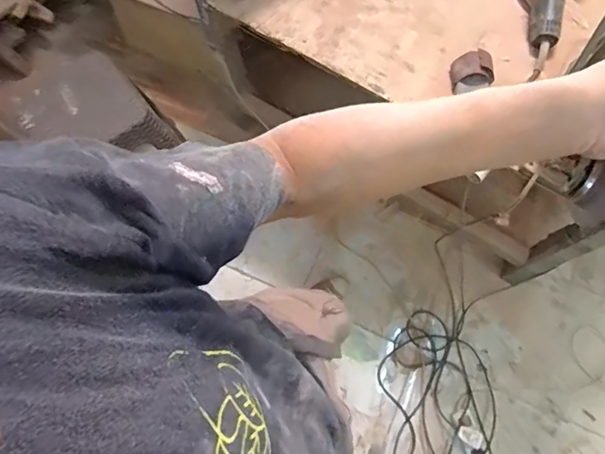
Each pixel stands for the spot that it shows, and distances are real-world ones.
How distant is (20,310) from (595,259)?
4.972ft

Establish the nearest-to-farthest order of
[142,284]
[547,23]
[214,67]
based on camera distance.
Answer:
[142,284], [547,23], [214,67]

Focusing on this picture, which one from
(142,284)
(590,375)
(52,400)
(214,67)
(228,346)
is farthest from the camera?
(214,67)

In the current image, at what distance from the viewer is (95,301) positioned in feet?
0.649

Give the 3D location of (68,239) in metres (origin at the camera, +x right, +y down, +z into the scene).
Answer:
(-0.095, 0.003, 0.192)

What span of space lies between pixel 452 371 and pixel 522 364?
0.695ft

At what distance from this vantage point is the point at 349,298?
142.3cm

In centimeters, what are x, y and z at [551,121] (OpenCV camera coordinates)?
(17.5, -7.4, 28.3)

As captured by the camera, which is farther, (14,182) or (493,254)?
(493,254)

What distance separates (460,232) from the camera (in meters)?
1.357

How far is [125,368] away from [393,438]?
51.46 inches

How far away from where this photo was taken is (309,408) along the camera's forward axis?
1.443ft

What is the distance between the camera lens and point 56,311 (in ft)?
0.610

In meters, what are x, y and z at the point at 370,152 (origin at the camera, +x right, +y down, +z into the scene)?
(0.053, -0.057, 0.323)

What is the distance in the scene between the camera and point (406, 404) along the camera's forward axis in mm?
1354

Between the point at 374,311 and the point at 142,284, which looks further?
the point at 374,311

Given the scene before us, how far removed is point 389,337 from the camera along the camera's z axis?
1.393 metres

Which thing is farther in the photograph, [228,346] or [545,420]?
[545,420]

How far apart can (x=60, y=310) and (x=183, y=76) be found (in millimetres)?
1673

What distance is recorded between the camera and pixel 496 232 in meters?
1.332

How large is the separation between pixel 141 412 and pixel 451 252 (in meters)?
1.295

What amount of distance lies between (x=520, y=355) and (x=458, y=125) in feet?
4.150

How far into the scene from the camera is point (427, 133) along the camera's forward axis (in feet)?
1.018
